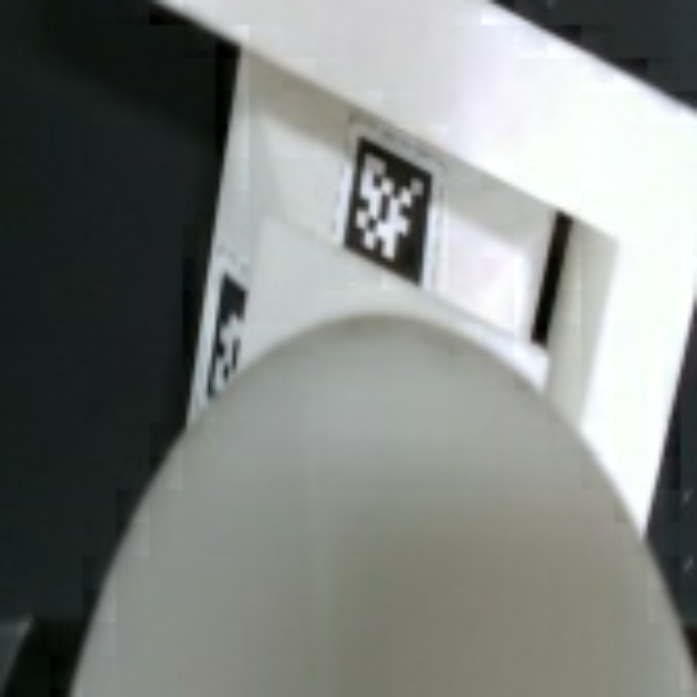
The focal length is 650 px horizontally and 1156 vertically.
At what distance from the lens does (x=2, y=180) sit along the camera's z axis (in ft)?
0.581

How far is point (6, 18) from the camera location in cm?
17.1

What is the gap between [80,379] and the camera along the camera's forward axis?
0.606 feet

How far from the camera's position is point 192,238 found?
180mm

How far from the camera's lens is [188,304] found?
18.2 centimetres

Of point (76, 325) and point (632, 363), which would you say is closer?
point (632, 363)

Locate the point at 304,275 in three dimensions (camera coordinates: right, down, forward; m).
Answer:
(-0.008, -0.008, 0.120)

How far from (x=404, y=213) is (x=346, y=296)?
4.8cm

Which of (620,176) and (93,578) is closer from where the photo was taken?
(620,176)

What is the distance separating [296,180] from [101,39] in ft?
0.192

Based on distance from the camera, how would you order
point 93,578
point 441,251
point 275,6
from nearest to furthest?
point 275,6, point 441,251, point 93,578

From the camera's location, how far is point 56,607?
0.636 ft

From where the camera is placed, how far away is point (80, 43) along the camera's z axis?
0.566 feet

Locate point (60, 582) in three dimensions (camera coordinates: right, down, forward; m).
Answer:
(-0.085, 0.039, 0.193)

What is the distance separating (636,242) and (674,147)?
0.014 metres

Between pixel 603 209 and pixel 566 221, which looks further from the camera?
pixel 566 221

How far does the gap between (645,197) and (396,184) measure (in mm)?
57

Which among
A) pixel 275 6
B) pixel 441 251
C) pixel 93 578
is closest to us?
pixel 275 6

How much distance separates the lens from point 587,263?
0.165 meters

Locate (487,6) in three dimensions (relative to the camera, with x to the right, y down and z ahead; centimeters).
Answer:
(3.0, -4.2, 14.4)

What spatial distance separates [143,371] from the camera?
18.5 centimetres

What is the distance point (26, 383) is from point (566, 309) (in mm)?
149
